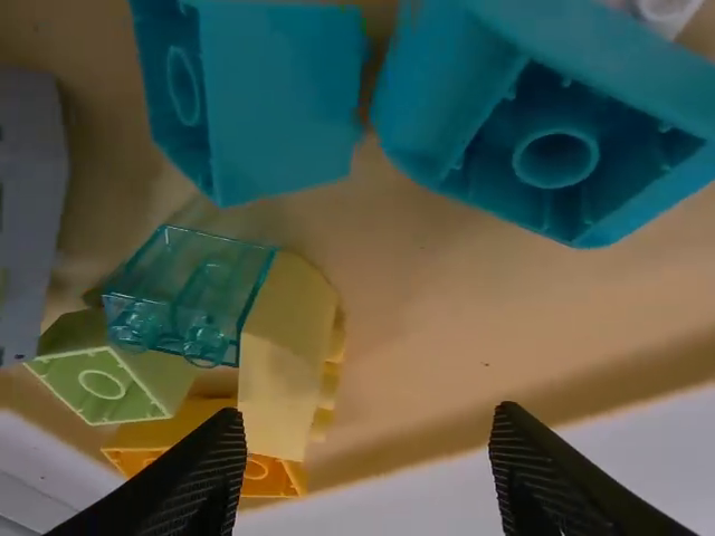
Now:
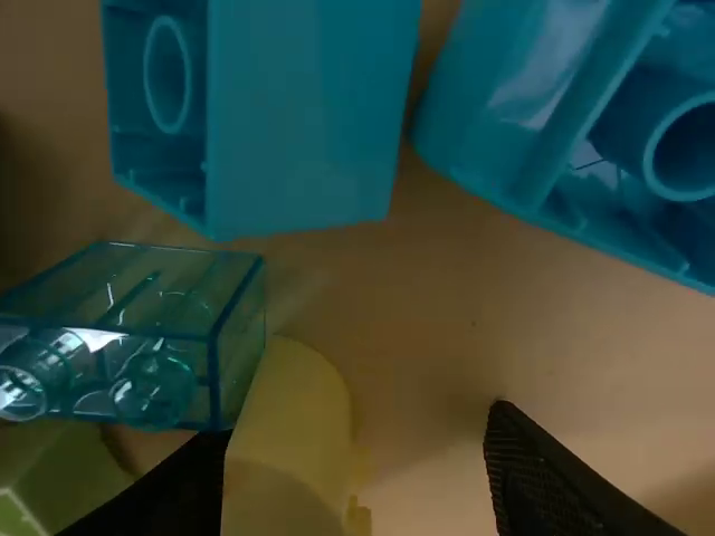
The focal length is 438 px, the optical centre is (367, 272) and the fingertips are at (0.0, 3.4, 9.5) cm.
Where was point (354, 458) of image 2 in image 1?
[334, 339]
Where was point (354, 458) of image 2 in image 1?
[334, 339]
